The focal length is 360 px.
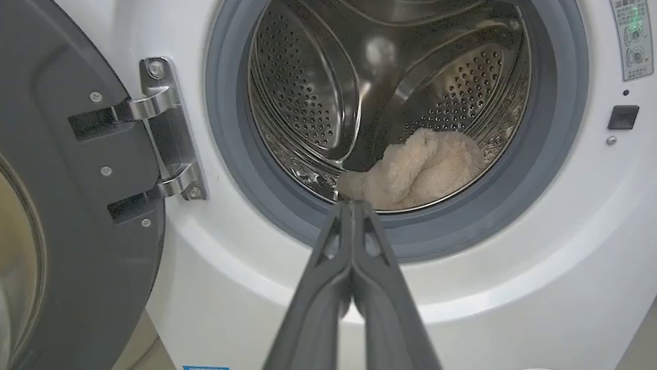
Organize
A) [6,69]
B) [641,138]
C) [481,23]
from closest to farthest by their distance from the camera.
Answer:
[6,69], [641,138], [481,23]

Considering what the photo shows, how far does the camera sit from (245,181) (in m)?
0.37

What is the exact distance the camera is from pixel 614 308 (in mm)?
373

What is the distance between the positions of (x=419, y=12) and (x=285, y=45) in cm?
24.8

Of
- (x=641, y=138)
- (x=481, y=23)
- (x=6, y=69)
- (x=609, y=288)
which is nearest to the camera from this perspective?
(x=6, y=69)

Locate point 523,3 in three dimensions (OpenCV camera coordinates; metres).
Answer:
(0.159, -0.150, 0.276)

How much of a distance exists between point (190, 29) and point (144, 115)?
8.1 centimetres

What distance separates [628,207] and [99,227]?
0.48m

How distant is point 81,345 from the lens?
322 millimetres

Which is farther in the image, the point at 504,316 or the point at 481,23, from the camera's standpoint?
the point at 481,23

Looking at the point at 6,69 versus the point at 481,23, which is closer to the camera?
the point at 6,69

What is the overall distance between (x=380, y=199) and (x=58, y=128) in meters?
0.37

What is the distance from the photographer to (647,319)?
62.8cm

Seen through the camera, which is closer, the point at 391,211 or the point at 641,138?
the point at 641,138

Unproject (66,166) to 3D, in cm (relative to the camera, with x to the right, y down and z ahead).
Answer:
(-19.4, -1.3, 27.4)

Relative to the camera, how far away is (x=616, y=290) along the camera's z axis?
0.36 metres

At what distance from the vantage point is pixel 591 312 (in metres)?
0.38

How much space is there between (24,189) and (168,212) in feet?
0.43

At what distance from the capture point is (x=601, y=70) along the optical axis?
27.6 cm

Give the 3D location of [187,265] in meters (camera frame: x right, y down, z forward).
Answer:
(-0.158, 0.091, 0.407)

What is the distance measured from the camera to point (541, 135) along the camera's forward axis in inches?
12.54

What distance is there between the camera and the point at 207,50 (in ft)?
1.02

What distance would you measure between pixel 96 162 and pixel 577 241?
45.5 centimetres
